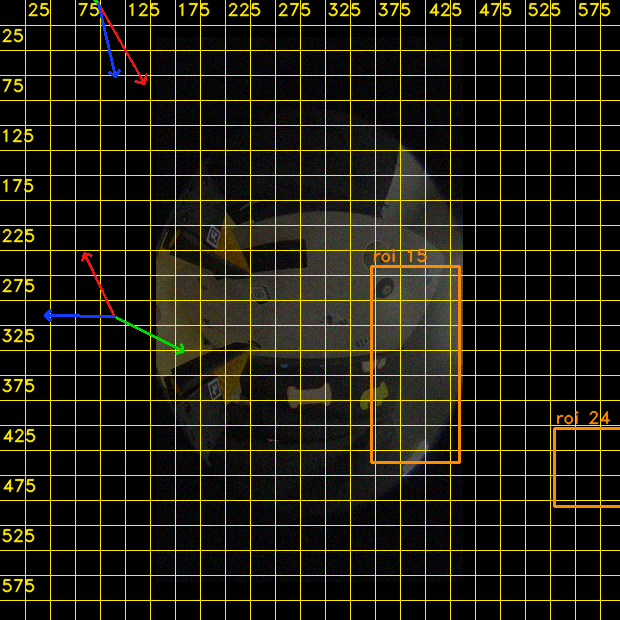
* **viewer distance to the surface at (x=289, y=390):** 74.8 cm
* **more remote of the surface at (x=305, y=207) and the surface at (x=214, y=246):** The surface at (x=305, y=207)
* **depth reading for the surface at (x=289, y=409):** 73.2 cm
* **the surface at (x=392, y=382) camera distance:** 70.4 cm
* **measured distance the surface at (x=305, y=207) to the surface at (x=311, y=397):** 122.9 cm
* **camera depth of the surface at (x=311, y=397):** 73.5 cm
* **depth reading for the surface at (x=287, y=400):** 74.0 cm
